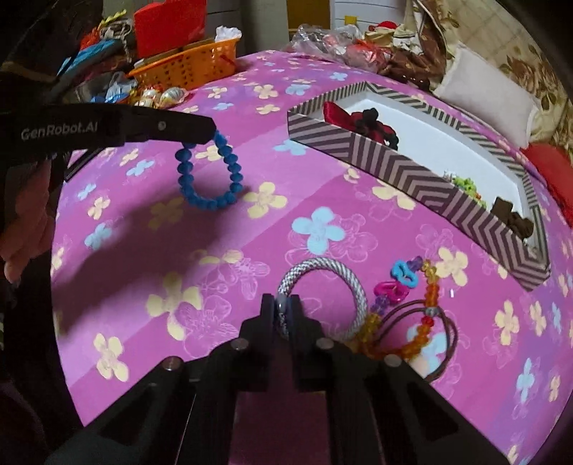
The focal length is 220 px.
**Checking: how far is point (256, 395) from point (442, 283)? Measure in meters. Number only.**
0.147

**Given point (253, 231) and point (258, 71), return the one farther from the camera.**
point (258, 71)

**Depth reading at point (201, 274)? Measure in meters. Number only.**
0.146

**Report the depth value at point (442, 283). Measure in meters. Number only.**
0.126

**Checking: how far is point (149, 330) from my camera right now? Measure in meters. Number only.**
0.124

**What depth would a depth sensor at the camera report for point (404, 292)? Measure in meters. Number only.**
0.122

